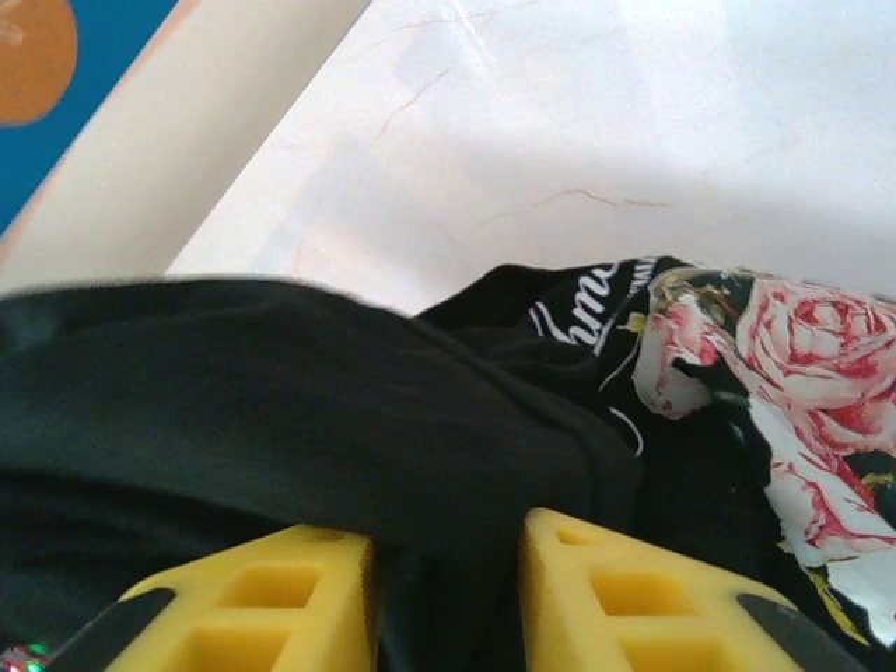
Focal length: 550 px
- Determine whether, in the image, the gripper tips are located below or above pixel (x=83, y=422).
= below
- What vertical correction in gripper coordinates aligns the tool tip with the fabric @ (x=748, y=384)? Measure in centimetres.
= 2.4 down
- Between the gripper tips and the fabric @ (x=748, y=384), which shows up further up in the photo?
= the fabric @ (x=748, y=384)
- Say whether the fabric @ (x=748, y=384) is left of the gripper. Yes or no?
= no
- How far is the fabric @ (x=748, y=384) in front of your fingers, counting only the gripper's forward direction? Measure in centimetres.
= 8.8
